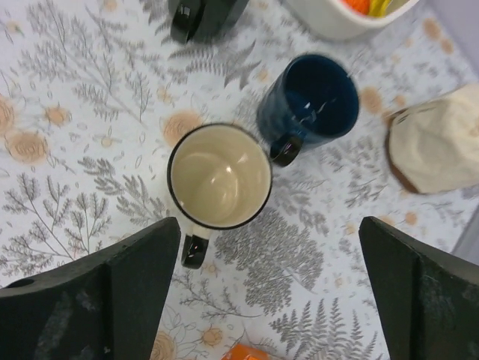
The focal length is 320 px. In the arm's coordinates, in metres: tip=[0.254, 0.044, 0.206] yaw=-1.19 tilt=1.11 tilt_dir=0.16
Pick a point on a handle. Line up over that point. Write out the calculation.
Handle: at (196, 240)
Spot straight below the gripper: (213, 233)
Offset right in the image ≈ -0.010 m
Offset up in the image ≈ -0.006 m
Image right, in the arm's axes = (cos(yaw), sin(yaw)) = (cos(-1.19), sin(-1.19)) = (0.372, -0.928)
Image up, in the arm's axes = (-sin(yaw), cos(yaw)) = (0.928, 0.372)
Move = offset right × image right + offset up × image up = -0.010 × (0.372, -0.928) + (-0.006) × (0.928, 0.372) = (-0.009, 0.007) m
Target = tip + move = (0.254, 0.044) + (-0.009, 0.007) = (0.245, 0.051) m
Length of the move = √((-0.009)² + 0.007²) = 0.011 m
Already lined up (within 0.02 m)? 0.011 < 0.02, so yes
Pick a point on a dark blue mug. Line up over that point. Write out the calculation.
Dark blue mug: at (308, 106)
Spot straight below the gripper: (213, 233)
Offset right in the image ≈ 0.128 m
Offset up in the image ≈ 0.155 m
Image right, in the arm's axes = (cos(yaw), sin(yaw)) = (cos(-1.19), sin(-1.19)) = (0.372, -0.928)
Image up, in the arm's axes = (-sin(yaw), cos(yaw)) = (0.928, 0.372)
Move = offset right × image right + offset up × image up = 0.128 × (0.372, -0.928) + 0.155 × (0.928, 0.372) = (0.191, -0.061) m
Target = tip + move = (0.254, 0.044) + (0.191, -0.061) = (0.445, -0.017) m
Length of the move = √(0.191² + (-0.061)²) = 0.201 m
Already lined up (within 0.02 m)? 0.201 ≥ 0.02, so no
